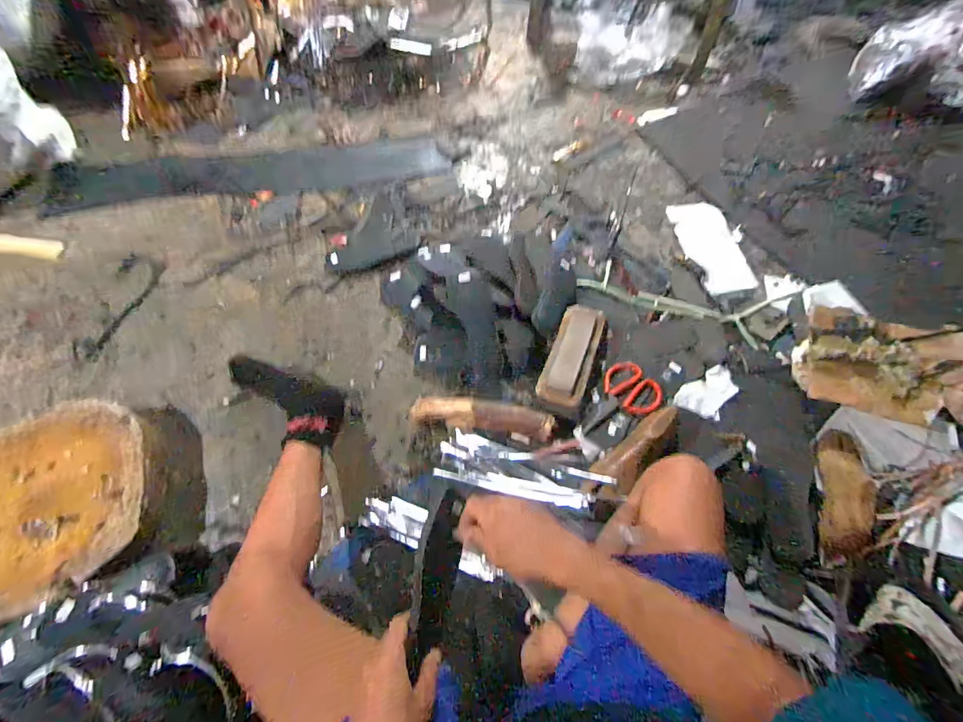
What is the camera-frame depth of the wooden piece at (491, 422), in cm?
84.1
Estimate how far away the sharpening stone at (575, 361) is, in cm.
88.2
